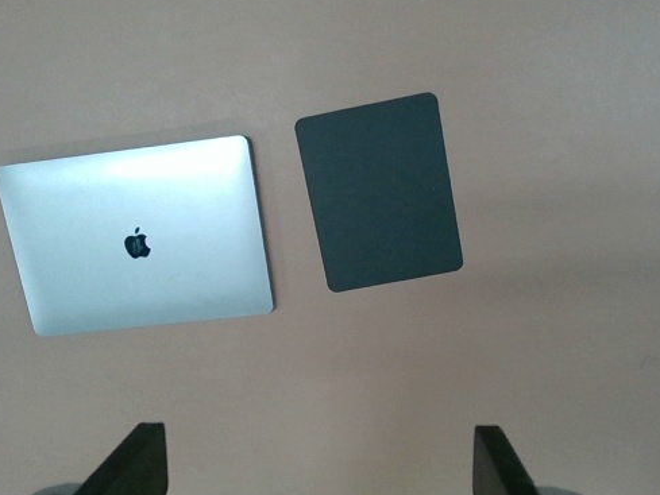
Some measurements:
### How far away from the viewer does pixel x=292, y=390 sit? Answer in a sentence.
Pixel x=292, y=390 is at a depth of 26.2 in.

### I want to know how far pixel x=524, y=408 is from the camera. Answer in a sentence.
The distance from the camera to pixel x=524, y=408 is 25.6 in.

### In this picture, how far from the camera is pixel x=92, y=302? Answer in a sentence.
The camera is separated from pixel x=92, y=302 by 25.7 in.

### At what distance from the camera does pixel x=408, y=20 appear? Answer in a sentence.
From the look of it, pixel x=408, y=20 is 22.6 in from the camera.

